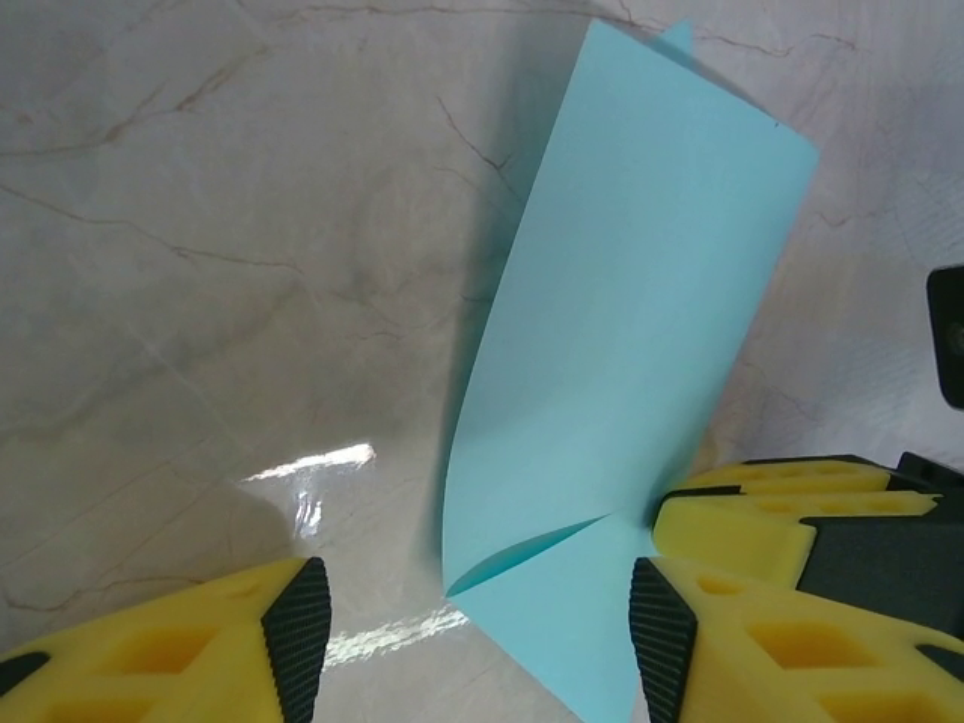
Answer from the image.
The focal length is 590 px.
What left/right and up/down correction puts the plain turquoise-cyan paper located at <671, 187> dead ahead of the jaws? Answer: right: 1.7 in / up: 2.0 in
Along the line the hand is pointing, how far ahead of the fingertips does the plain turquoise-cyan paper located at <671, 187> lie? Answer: around 2.5 in
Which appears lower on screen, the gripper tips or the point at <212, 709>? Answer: the point at <212, 709>
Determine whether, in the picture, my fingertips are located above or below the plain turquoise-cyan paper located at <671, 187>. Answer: below
